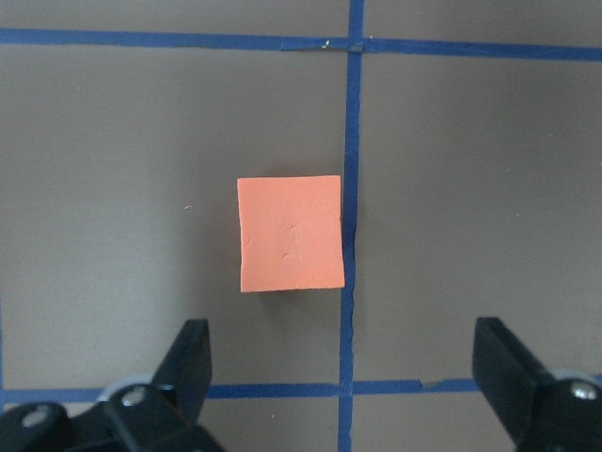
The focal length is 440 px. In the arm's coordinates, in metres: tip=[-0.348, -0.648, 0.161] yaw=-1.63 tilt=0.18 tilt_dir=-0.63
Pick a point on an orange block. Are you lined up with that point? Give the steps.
Orange block: at (292, 250)
Where the gripper would land: (317, 286)
Error right in the image: about -0.014 m
Error up in the image: about 0.020 m
Image right, in the arm's axes = (cos(yaw), sin(yaw)) = (cos(-1.63), sin(-1.63)) = (-0.059, -0.998)
Image up, in the arm's axes = (-sin(yaw), cos(yaw)) = (0.998, -0.059)
Move = error right * image right + error up * image up = -0.014 * (-0.059, -0.998) + 0.020 * (0.998, -0.059) = (0.021, 0.013) m
Goal = tip + move = (-0.348, -0.648) + (0.021, 0.013) = (-0.327, -0.635) m
Length of the move = sqrt(0.021^2 + 0.013^2) = 0.025 m
Lined up (within 0.02 m)? 0.025 >= 0.02, so no
